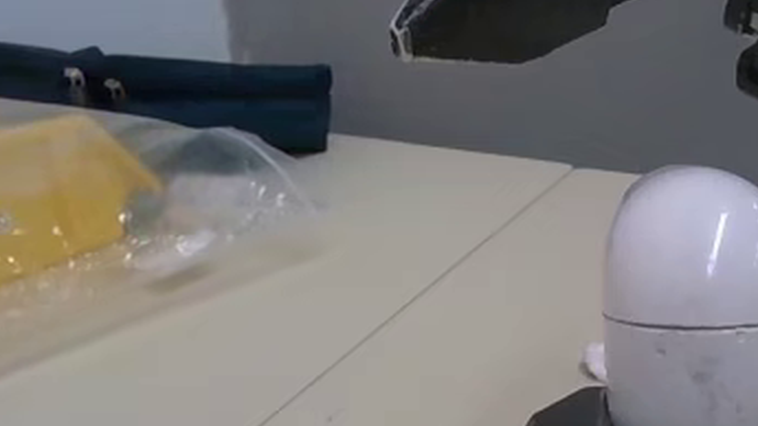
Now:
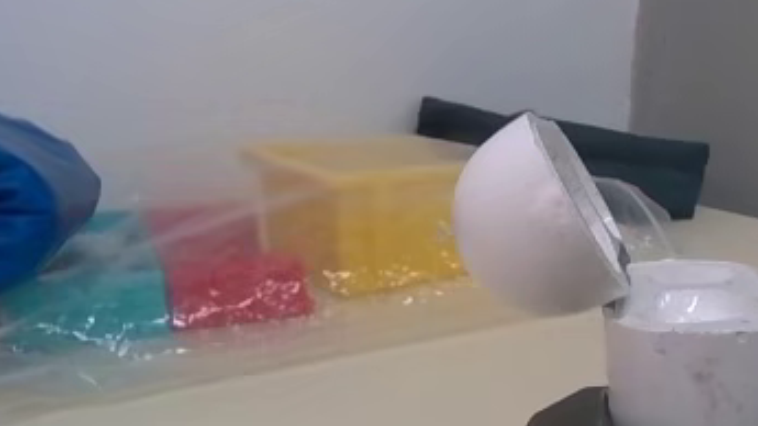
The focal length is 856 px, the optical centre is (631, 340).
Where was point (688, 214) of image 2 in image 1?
[321, 146]
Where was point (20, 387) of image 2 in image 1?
out of view
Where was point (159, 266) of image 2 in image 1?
out of view
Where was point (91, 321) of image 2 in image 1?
out of view
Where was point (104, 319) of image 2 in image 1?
out of view
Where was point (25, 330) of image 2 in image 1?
out of view
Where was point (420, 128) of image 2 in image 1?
out of view
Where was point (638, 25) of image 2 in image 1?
out of view
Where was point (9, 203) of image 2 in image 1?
out of view
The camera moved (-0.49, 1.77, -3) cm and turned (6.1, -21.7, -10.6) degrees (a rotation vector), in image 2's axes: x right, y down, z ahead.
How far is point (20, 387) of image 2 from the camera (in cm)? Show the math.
Same point in image 1: out of view, so can't triangulate
Depth by eye ≈ 38.0 cm
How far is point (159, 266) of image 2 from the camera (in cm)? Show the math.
Same point in image 1: out of view, so can't triangulate
Depth by eye ≈ 45.6 cm
